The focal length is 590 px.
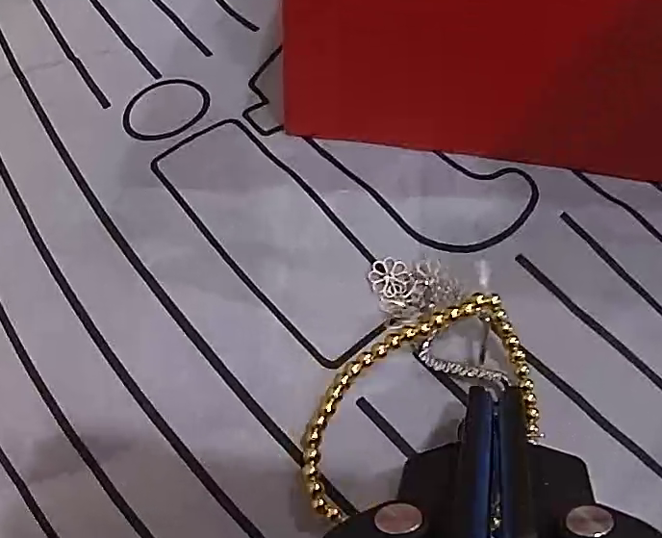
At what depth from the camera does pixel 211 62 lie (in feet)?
0.58

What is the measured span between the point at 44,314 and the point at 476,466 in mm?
107

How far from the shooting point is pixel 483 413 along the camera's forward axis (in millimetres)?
102

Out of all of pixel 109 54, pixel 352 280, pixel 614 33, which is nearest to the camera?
pixel 614 33

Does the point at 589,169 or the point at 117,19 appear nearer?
the point at 589,169

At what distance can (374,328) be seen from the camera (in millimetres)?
135

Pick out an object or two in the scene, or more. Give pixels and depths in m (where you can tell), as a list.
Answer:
- striped lilac bedsheet (12, 394): 0.125 m
- red cardboard box (544, 86): 0.133 m
- gold beaded bracelet (341, 404)

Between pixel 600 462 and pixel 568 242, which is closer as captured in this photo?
pixel 600 462

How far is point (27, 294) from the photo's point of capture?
13.7 cm

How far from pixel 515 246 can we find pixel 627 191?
0.143ft

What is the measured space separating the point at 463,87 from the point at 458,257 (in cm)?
4.2

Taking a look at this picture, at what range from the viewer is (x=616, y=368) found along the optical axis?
0.13 meters

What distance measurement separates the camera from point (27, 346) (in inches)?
5.14

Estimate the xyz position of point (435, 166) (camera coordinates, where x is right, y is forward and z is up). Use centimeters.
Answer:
(2.8, 15.7, 2.8)

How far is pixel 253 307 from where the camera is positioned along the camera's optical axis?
0.14 meters

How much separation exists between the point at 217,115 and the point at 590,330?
11.8 centimetres

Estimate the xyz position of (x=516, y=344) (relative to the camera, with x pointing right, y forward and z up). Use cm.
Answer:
(4.3, 13.2, -1.8)

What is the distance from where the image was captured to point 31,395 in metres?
0.12
